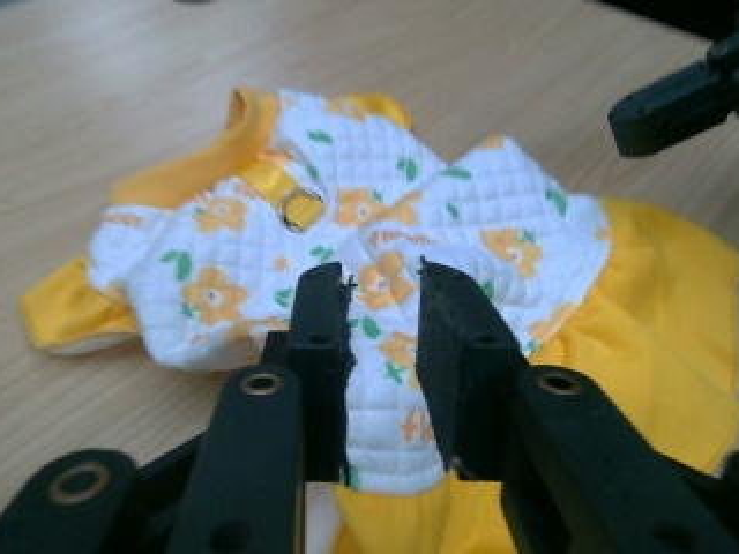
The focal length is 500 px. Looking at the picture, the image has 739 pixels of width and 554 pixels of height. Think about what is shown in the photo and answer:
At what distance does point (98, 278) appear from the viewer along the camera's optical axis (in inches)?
8.36

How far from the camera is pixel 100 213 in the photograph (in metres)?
0.258

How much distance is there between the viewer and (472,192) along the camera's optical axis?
0.799 ft

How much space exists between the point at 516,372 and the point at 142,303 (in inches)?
6.57

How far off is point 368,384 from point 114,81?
0.303 metres

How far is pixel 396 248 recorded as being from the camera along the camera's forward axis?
21.0 cm

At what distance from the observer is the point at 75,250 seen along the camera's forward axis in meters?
0.241

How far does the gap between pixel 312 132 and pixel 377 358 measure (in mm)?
147

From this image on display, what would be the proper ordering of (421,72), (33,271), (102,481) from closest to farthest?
1. (102,481)
2. (33,271)
3. (421,72)

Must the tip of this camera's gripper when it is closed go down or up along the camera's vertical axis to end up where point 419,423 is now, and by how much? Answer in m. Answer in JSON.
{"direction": "down", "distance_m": 0.039}

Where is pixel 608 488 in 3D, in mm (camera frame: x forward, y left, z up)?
(55, -25, -22)

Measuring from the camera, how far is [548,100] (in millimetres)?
358

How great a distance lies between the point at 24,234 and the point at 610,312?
28.5 cm

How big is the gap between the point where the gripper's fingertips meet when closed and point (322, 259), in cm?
12.1

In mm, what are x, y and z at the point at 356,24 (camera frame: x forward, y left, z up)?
(410, 11, 208)

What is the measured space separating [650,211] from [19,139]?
36.7 centimetres

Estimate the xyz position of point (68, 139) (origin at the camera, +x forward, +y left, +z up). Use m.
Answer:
(0.293, 0.186, 0.085)

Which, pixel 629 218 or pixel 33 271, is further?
pixel 629 218

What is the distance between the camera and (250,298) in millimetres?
214

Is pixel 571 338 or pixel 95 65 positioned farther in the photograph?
pixel 95 65

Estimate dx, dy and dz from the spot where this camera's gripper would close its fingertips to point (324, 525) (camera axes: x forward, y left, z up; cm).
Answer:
(6.0, 1.7, -8.0)

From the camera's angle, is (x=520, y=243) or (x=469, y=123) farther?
(x=469, y=123)

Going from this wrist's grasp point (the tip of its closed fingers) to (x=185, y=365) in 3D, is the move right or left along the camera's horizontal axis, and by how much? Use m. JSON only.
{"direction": "left", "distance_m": 0.073}

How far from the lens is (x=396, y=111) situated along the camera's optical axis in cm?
31.9

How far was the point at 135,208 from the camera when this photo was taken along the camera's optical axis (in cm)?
23.4

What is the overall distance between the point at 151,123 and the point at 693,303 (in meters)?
0.316

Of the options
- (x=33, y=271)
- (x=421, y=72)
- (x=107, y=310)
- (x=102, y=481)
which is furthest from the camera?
(x=421, y=72)
